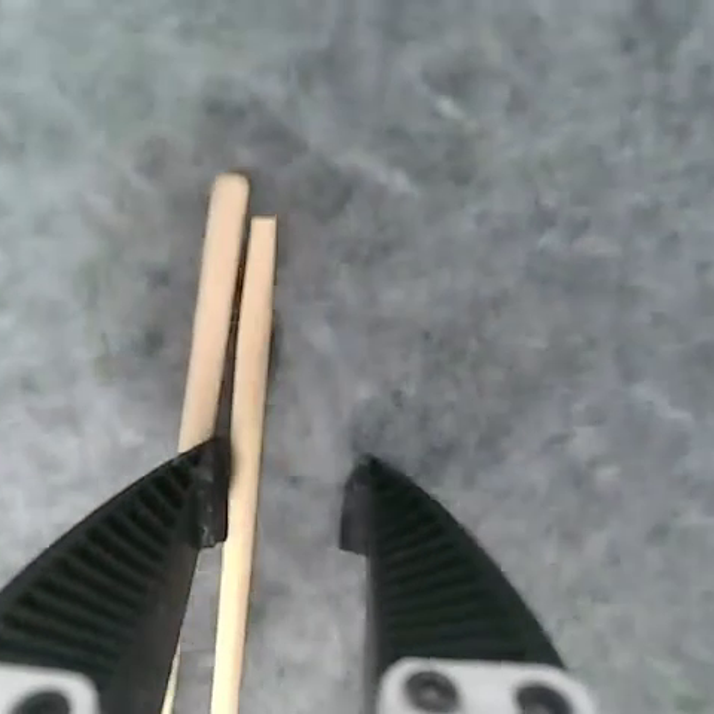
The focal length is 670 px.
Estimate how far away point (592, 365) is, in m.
0.107
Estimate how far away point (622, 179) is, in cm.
9.7
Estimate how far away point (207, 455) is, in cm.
11.5
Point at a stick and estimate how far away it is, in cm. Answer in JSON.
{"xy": [231, 189], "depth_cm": 10.4}
